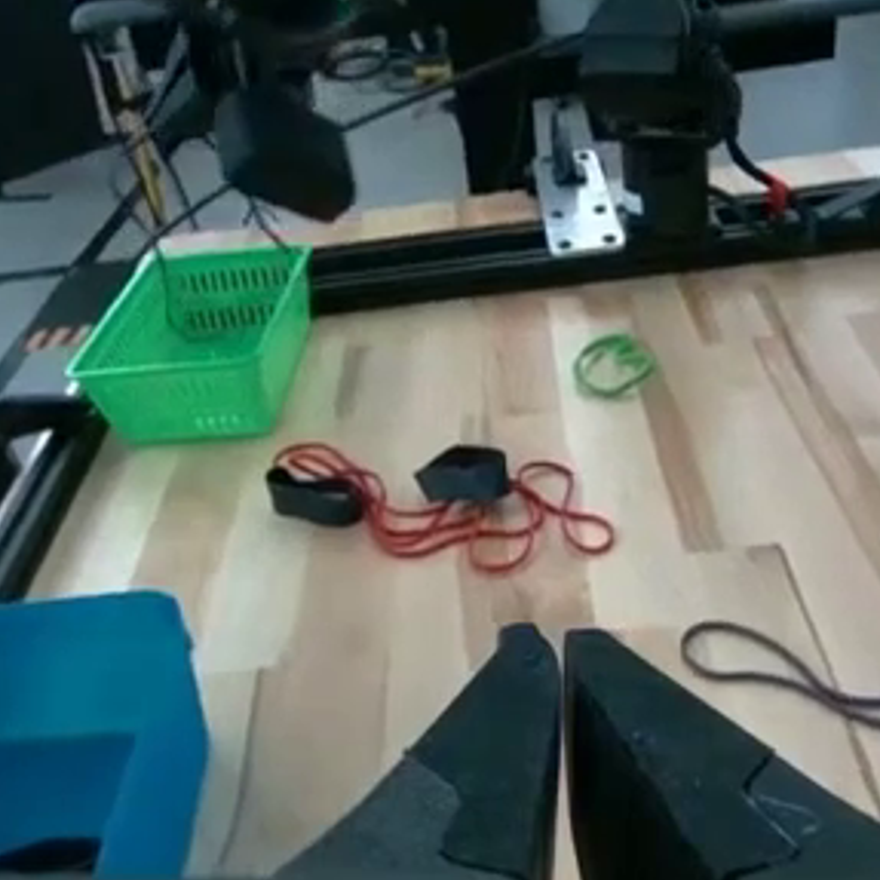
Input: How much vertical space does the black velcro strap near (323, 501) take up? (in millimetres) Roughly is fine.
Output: It stands 17 millimeters high.
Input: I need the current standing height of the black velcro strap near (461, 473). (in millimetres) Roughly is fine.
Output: I'd say 22 millimeters.
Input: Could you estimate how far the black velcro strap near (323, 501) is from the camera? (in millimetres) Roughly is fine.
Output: About 491 millimeters.
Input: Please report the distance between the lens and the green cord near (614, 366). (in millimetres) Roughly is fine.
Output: I'd say 580 millimeters.
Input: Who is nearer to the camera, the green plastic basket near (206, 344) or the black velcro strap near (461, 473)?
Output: The closer one is the black velcro strap.
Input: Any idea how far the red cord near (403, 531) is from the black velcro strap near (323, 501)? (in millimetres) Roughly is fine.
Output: Just about 43 millimeters.
